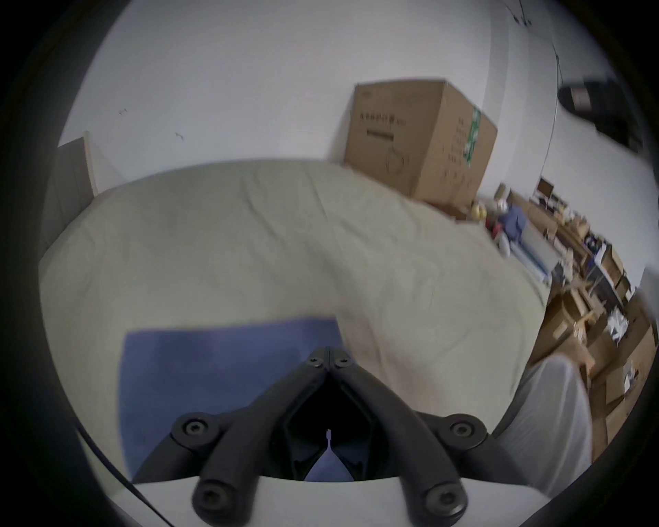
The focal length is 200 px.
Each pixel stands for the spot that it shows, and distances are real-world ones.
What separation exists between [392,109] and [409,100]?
0.108 metres

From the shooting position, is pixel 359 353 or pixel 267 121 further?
pixel 267 121

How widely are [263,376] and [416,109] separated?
0.884 meters

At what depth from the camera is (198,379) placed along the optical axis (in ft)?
0.462

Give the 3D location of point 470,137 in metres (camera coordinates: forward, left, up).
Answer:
(0.561, -0.591, 0.535)

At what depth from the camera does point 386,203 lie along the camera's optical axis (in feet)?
1.864

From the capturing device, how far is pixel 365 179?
0.757m

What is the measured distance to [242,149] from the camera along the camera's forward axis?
814 millimetres

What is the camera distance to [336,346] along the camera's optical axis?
7.90 inches

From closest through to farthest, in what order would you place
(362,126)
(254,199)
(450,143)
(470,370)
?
(470,370) → (254,199) → (450,143) → (362,126)

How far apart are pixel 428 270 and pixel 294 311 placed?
0.854 ft

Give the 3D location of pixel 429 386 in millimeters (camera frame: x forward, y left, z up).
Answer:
(176, -114, -141)

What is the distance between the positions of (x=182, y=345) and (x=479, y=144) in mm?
1146

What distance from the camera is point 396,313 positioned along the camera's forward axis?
0.252 metres

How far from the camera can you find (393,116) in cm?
65.3

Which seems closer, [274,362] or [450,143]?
[274,362]

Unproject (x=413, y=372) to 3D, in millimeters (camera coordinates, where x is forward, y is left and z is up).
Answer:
(189, -96, -125)

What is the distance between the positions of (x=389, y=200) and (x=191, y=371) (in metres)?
0.642

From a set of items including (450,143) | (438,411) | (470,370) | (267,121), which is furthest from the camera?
(267,121)

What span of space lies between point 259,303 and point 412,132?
0.780 meters

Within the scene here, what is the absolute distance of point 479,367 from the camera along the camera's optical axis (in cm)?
19.6

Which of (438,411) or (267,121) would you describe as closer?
(438,411)

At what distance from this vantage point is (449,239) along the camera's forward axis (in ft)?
1.550
